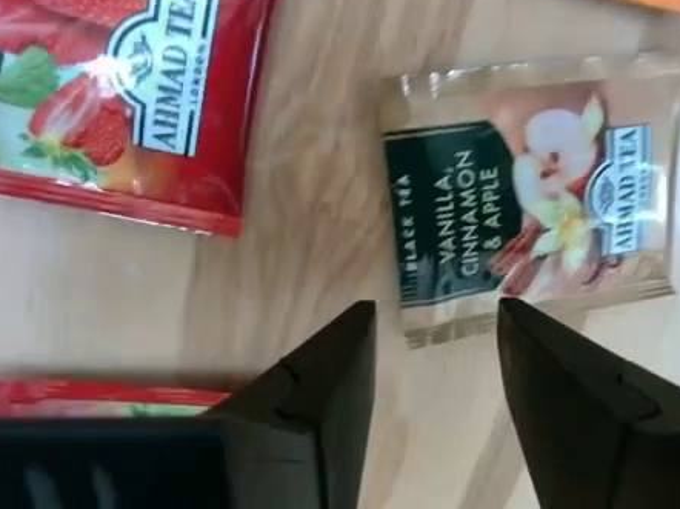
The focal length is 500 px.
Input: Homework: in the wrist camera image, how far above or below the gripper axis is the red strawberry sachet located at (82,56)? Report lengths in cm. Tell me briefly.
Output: 5.6 cm up in the tool frame.
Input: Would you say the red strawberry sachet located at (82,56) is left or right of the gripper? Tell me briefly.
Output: Confirmed: left.
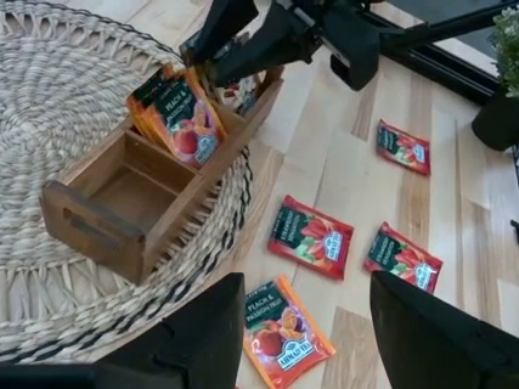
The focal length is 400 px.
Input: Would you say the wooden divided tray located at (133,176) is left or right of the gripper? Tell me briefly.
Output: Confirmed: left.
